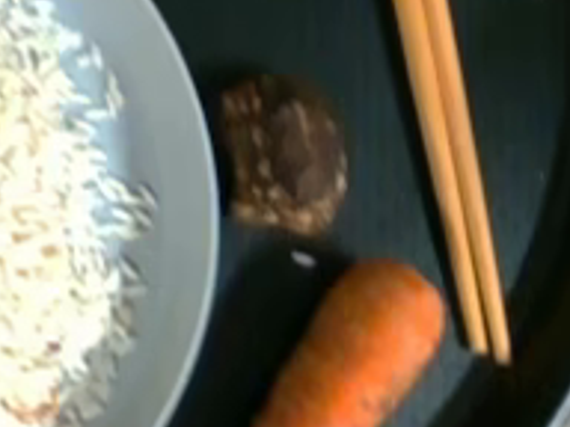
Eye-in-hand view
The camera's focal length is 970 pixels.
The z-distance from the camera to point <307, 31> is 10.5 inches.
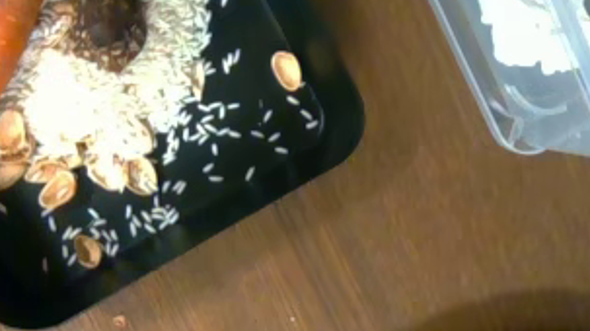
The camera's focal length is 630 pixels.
The z-distance from the camera to point <429, 189> is 13.7 inches.
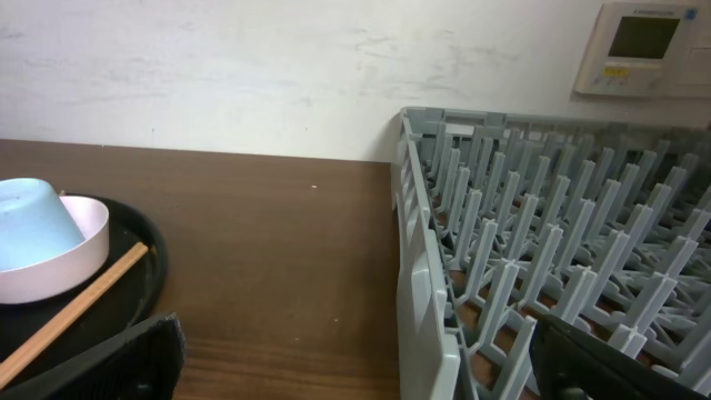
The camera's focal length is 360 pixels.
The z-distance from the camera to point <442, 73> is 21.9 inches.
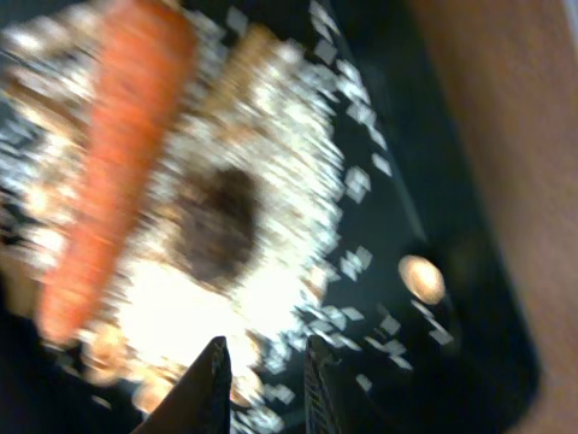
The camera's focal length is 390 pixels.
The z-distance from the camera to point <407, 351> is 6.8 inches.
